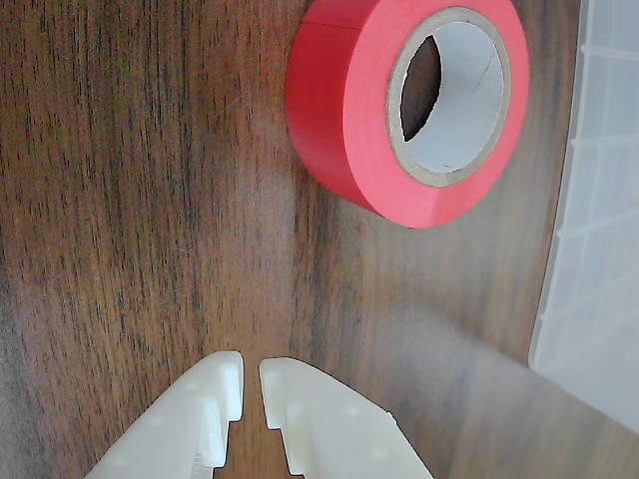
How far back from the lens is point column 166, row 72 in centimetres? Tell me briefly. Roughly 12.7 cm.
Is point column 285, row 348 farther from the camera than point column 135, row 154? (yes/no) Yes.
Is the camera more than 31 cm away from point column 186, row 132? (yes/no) No.
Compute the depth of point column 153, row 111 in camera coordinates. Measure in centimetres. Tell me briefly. Roughly 12.9 cm.
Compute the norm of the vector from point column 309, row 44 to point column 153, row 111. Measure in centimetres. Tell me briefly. My estimate is 5.2 cm.
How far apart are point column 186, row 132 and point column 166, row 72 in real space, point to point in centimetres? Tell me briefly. Roughly 2.1 cm.
